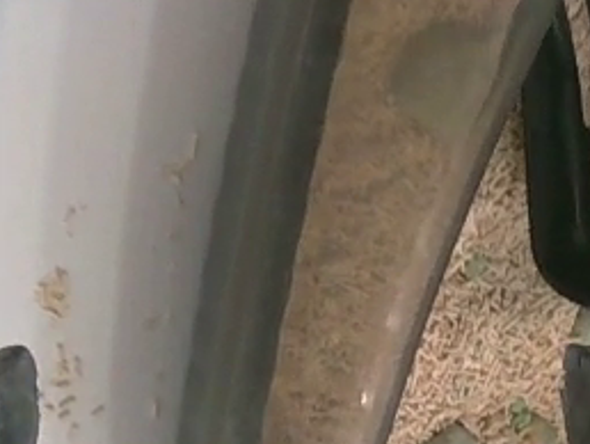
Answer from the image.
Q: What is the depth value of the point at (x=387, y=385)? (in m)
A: 0.194 m
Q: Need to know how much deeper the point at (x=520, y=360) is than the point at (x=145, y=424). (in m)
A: 0.051 m
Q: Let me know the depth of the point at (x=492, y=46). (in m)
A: 0.177 m
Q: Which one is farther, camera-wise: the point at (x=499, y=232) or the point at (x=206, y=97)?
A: the point at (x=499, y=232)
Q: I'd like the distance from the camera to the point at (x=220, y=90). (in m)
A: 0.258 m
